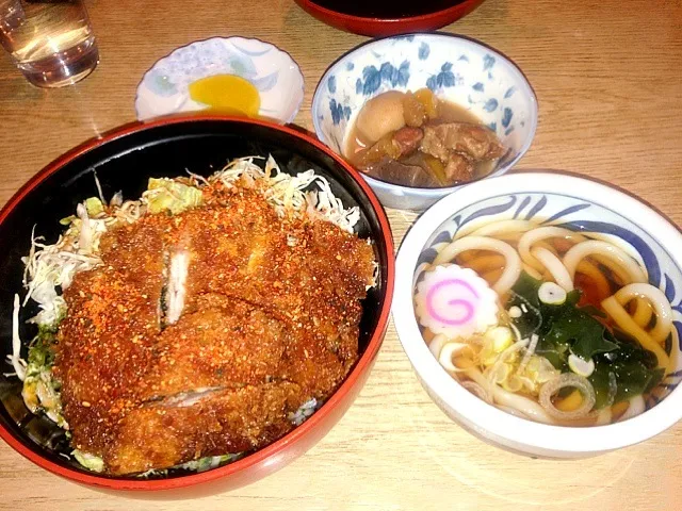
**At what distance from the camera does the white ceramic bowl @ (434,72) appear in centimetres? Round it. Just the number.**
58

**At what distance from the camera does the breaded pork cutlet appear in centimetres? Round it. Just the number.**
44

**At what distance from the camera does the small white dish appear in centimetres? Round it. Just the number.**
63

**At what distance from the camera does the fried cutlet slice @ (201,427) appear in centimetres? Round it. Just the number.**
43

